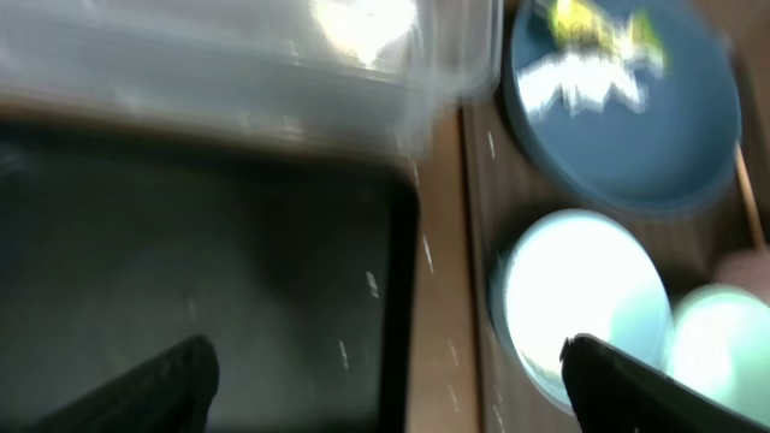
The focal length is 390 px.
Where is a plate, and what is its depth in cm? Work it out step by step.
Location: (626, 132)
Opposite edges: (505, 107), (739, 107)
Span in the image = 739 - 505 = 234 px
Real span ≈ 19.0 cm
Distance from the camera = focal length × real span / span in the image = 390 × 19.0 / 234 = 31.7 cm
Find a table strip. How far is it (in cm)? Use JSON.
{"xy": [440, 265], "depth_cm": 28.7}
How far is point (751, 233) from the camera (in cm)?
35.2
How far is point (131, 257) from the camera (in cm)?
24.2
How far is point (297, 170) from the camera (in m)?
0.28
